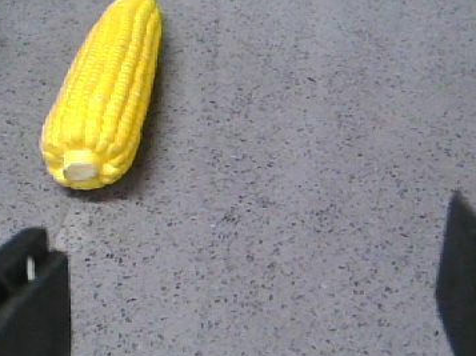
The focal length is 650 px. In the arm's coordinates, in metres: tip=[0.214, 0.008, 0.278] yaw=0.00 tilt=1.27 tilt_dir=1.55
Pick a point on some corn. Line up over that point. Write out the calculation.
Corn: at (95, 122)
Going straight down, the gripper lands: below the picture
Error right in the picture ≈ -0.071 m
Error up in the picture ≈ 0.177 m
Picture right, in the arm's axes = (cos(yaw), sin(yaw)) = (cos(0.00), sin(0.00)) = (1.000, 0.000)
Picture up, in the arm's axes = (-sin(yaw), cos(yaw)) = (0.000, 1.000)
Move = error right × picture right + error up × picture up = -0.071 × (1.000, 0.000) + 0.177 × (0.000, 1.000) = (-0.071, 0.177) m
New position = tip + move = (0.214, 0.008) + (-0.071, 0.177) = (0.143, 0.185) m
Distance to move = √((-0.071)² + 0.177²) = 0.191 m
Lined up before the move (within 0.02 m)? 0.191 ≥ 0.02, so no
